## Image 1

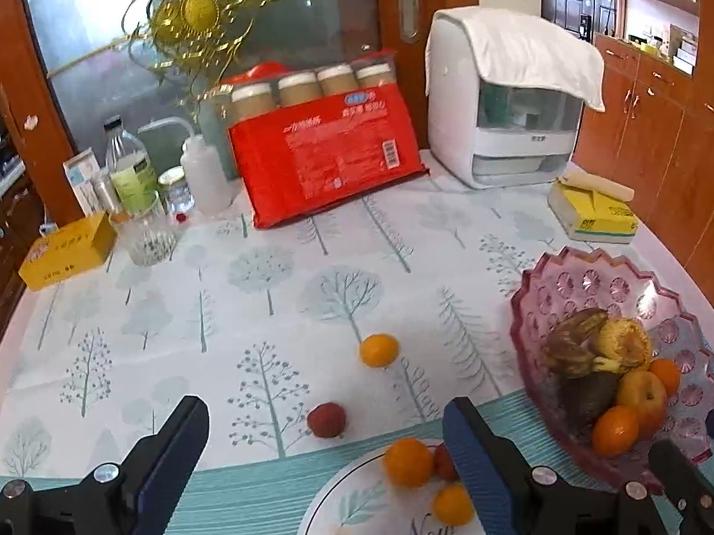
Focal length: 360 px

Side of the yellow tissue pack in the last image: right.
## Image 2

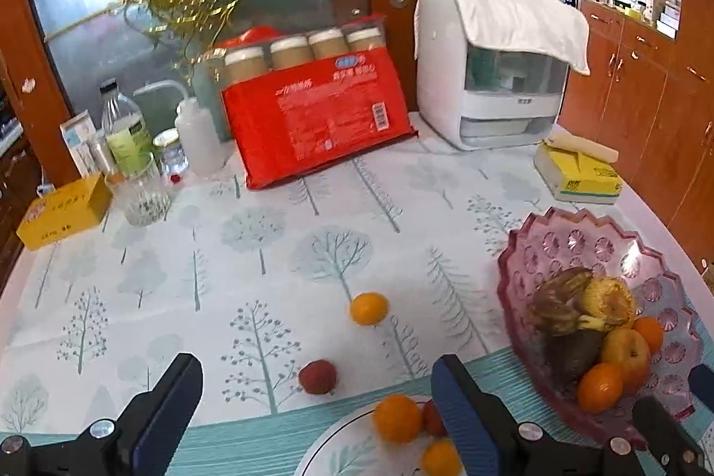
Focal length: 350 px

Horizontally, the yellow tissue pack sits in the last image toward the right.
